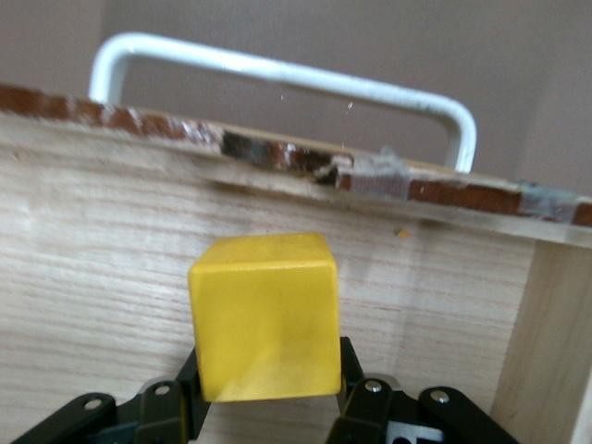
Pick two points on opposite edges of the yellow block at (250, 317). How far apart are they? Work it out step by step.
Physical span ≈ 4.7 cm
Endpoints: (193, 321), (338, 313)
Apparent span = sqrt((338 - 193)^2 + (321 - 313)^2) = 145 px
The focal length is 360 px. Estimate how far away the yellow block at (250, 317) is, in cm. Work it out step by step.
Distance = focal length * physical span / apparent span = 360 * 4.7 / 145 = 11.7 cm
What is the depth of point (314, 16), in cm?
27.3
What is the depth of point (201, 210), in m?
0.184
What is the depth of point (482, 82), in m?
0.291
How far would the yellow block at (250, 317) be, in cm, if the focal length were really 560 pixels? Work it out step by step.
Distance = focal length * physical span / apparent span = 560 * 4.7 / 145 = 18.2 cm
